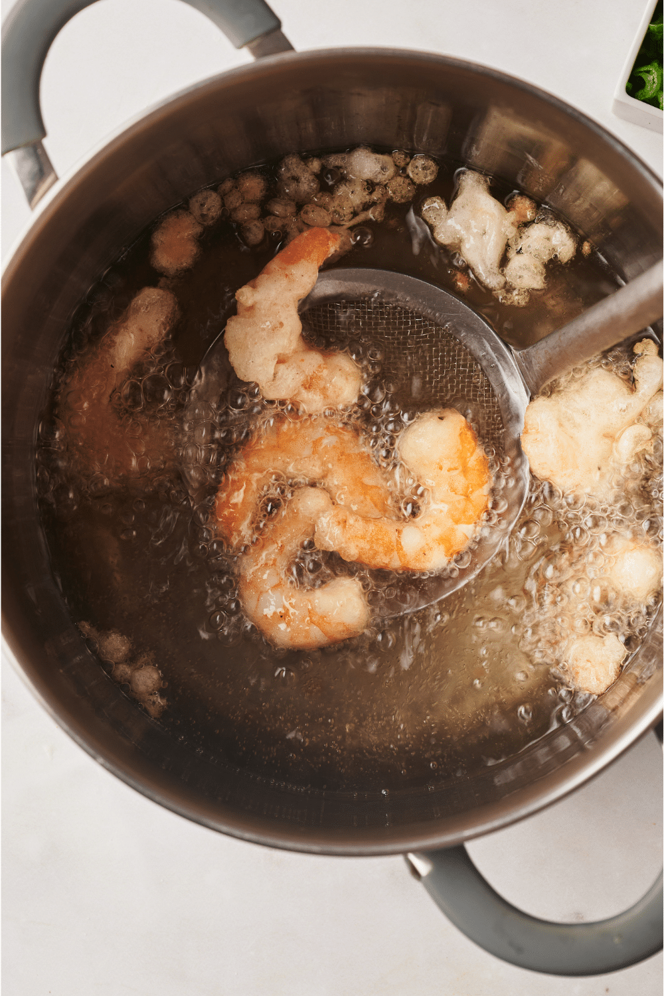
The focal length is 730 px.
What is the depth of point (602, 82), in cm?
25.0
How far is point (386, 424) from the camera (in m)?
0.253
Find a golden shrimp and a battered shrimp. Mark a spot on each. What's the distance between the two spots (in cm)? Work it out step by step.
Golden shrimp: pixel (281, 332), depth ~ 23.3 cm
Battered shrimp: pixel (103, 388), depth ~ 23.9 cm
Difference across the image ~ 6.2 cm
Depth difference = 23.9 - 23.3 = 0.6 cm
Distance = sqrt(difference across the image**2 + depth difference**2) = sqrt(6.2**2 + 0.6**2) = 6.2 cm
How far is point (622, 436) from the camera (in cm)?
23.8
